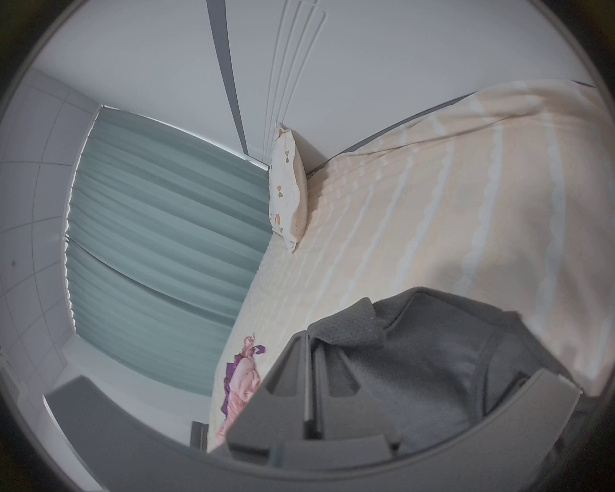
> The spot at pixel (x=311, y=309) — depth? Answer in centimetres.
34.0cm
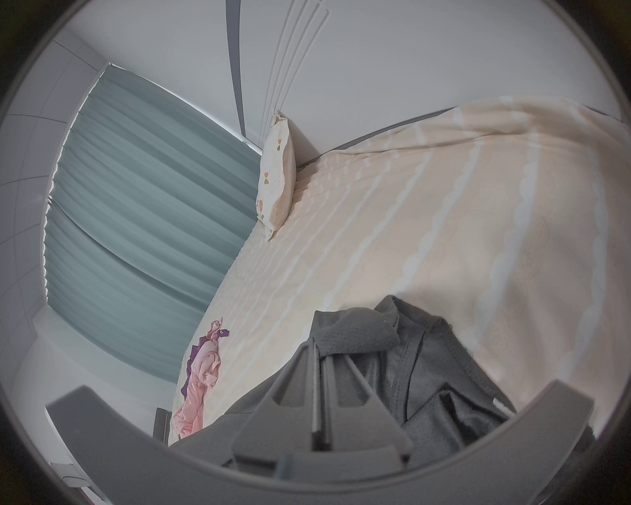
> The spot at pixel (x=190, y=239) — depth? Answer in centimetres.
131.9cm
